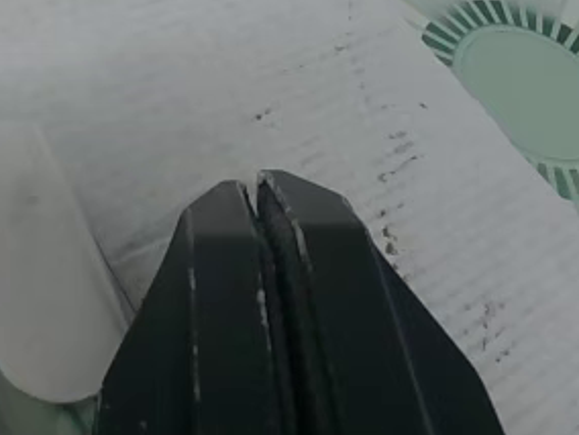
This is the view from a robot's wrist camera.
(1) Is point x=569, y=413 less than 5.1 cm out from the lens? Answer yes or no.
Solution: No.
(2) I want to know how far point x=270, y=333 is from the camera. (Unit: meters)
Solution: I'd say 0.071 m.
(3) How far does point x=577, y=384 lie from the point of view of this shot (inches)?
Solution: Looks like 4.4 in.
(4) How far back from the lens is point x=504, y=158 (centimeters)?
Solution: It's roughly 13.0 cm from the lens.
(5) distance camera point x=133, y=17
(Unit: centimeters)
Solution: 11.8 cm or so.
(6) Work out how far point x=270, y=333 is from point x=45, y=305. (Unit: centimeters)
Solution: ~2.8 cm
